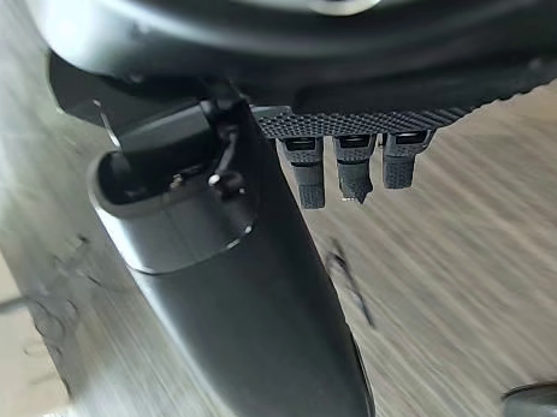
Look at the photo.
Between the surface at [325, 303] and the surface at [178, 58], which is nearer the lens?
the surface at [178, 58]
Between the surface at [265, 93] and the surface at [25, 365], which is nearer the lens?
the surface at [265, 93]
Between the surface at [487, 7] and the surface at [507, 218], which is nearer the lens?
the surface at [487, 7]
From the surface at [265, 93], how far is the surface at [487, 7] in cm?
around 3.4 cm
For the log: distance between the surface at [507, 218] and the surface at [386, 266] in cm?
around 22.9 cm
Let me know the depth of the surface at [386, 266]. Measure in cm.
around 69.7 cm
How far is the surface at [25, 365] to the surface at [325, 303] in cm?
around 214.8 cm
